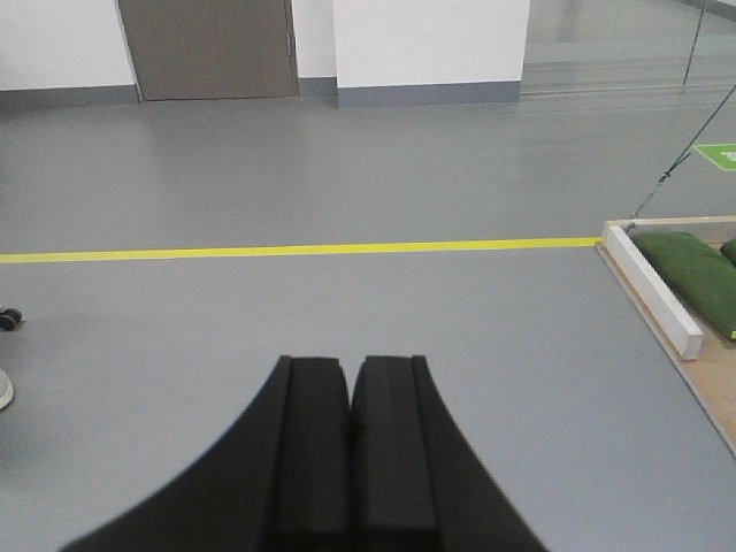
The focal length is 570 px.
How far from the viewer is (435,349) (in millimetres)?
1412

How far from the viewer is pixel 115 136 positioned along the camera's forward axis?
111.71 inches

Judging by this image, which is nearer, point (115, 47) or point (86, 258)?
point (86, 258)

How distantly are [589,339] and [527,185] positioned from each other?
0.871 metres

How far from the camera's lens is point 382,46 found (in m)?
2.869

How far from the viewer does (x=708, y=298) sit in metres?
1.406

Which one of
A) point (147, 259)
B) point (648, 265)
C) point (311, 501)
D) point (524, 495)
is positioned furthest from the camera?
point (147, 259)

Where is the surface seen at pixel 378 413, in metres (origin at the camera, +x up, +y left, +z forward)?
(-0.032, -0.005, 0.111)

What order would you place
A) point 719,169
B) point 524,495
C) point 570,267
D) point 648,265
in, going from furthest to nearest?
point 719,169 > point 570,267 > point 648,265 > point 524,495

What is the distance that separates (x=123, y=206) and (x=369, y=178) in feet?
3.130

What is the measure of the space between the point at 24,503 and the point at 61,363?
0.403 metres

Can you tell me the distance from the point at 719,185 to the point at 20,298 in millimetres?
2390

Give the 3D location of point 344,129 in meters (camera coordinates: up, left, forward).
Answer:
(0.586, 0.042, 2.760)

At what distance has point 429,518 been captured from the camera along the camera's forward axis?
86mm

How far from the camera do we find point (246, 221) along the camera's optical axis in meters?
2.030

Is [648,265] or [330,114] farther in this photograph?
[330,114]

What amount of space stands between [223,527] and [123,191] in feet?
7.903

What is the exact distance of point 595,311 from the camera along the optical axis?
4.943 ft

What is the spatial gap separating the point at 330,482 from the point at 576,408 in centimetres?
127.2

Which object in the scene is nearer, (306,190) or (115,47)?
(306,190)

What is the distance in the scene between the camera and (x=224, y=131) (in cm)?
281.9

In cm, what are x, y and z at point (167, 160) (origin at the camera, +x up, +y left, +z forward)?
(40.0, 82.9, 254.8)

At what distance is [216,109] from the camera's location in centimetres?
311.4
